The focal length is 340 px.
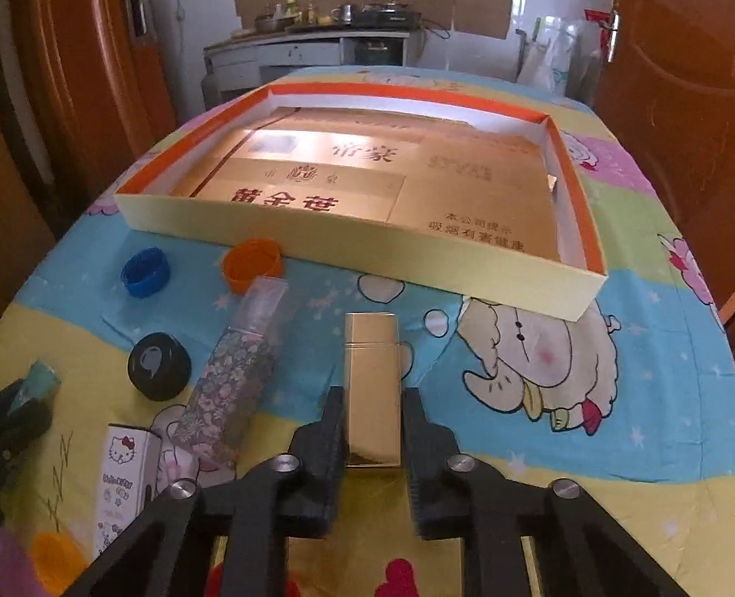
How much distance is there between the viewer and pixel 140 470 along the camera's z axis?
96mm

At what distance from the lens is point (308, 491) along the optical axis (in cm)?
7.1

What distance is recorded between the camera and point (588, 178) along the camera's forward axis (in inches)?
9.78

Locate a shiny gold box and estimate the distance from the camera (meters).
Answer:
(372, 384), 0.113 meters

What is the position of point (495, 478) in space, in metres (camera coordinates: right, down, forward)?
(0.030, 0.043, 0.069)

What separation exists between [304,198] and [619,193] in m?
0.269

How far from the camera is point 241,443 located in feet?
0.369

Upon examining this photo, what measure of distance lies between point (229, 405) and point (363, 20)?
5.975 ft

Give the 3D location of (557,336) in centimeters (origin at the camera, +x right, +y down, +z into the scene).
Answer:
(9.0, 1.7, 14.3)

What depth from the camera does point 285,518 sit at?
64 millimetres

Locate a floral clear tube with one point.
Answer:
(234, 373)

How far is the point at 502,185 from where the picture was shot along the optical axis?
0.218m

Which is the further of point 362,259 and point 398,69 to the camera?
point 398,69

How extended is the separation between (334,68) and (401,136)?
38.7 centimetres

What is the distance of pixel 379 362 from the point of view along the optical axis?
4.69 inches

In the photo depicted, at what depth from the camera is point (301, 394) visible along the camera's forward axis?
0.128 metres

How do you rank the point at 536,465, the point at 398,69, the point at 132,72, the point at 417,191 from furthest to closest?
the point at 398,69 > the point at 132,72 > the point at 417,191 > the point at 536,465

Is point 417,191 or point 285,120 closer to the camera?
point 417,191

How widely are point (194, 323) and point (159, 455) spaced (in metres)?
0.067
